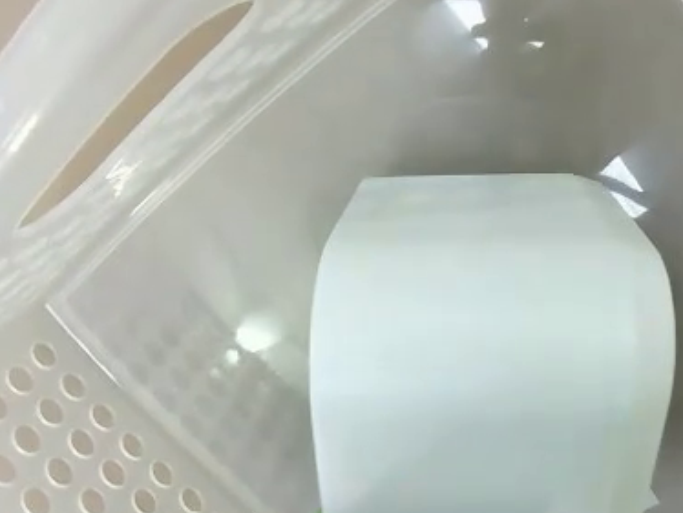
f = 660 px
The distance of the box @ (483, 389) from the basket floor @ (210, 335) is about 0.11 m.
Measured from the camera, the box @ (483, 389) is 0.08 m away.
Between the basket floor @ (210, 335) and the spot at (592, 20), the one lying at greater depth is the basket floor @ (210, 335).
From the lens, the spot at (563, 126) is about 0.14 m away.
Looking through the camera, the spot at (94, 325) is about 0.18 m away.
